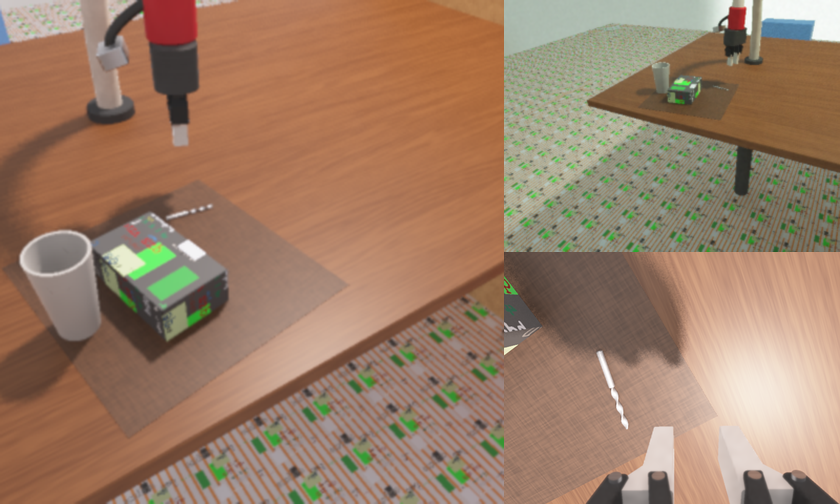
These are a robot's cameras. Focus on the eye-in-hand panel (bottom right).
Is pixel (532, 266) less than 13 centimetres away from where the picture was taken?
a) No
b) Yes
a
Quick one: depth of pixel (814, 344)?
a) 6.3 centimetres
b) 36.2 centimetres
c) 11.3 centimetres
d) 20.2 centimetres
d
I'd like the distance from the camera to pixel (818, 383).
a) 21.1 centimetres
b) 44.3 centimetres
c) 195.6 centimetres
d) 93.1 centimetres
a
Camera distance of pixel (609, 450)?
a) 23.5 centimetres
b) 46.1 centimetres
a
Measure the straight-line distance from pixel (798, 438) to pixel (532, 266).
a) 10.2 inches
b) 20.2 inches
a
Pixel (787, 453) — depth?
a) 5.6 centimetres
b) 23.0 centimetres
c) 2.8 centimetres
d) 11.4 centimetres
b
